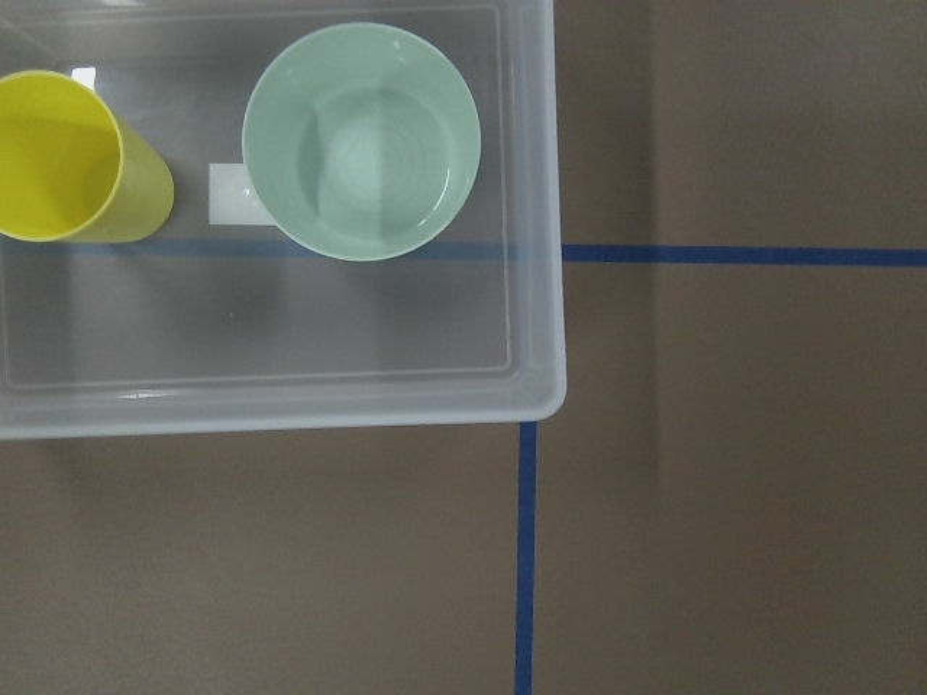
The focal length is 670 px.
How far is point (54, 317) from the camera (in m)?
0.386
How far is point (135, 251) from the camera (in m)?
0.385
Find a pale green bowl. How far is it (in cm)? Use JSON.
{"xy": [362, 131], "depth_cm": 38.2}
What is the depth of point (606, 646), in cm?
39.2
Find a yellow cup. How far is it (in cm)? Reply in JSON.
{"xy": [81, 180], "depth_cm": 37.8}
